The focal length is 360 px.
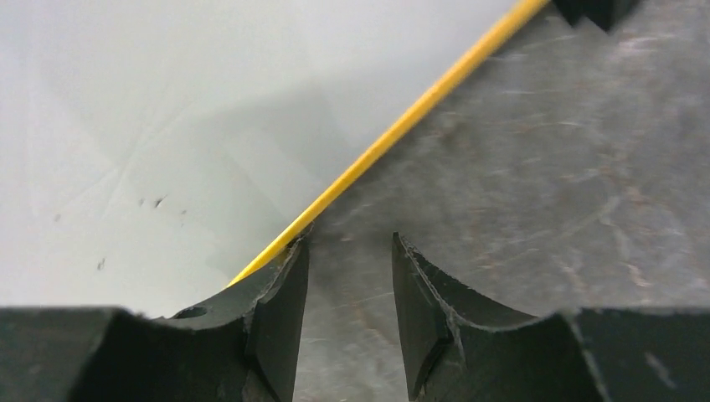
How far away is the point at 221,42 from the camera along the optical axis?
0.127 metres

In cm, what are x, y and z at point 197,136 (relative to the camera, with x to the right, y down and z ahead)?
(-6.1, -2.6, 14.1)

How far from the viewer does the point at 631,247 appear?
5.88 inches

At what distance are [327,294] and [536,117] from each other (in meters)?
0.113

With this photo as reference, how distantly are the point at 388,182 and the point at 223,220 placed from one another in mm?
71

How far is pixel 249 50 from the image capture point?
0.128 m

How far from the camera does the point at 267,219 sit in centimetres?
15.2

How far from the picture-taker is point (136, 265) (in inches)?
6.25

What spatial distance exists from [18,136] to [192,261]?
8.5 centimetres

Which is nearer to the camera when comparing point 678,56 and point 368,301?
point 678,56

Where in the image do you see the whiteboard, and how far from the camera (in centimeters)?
(167, 84), 13.4 centimeters

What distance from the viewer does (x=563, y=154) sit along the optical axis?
0.447ft

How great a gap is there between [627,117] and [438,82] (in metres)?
0.070

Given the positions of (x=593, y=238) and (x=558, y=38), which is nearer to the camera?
(x=558, y=38)

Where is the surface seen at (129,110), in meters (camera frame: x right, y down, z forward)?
(-0.086, -0.035, 0.139)

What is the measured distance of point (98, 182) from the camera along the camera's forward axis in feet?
0.474

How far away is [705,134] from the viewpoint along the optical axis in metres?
0.131
